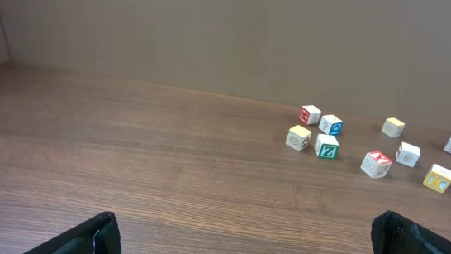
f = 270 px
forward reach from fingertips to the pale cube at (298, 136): 33.8cm.
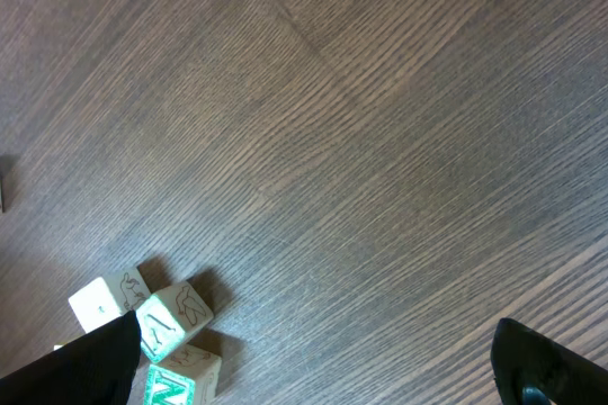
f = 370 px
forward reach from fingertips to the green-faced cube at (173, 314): 8.1cm.
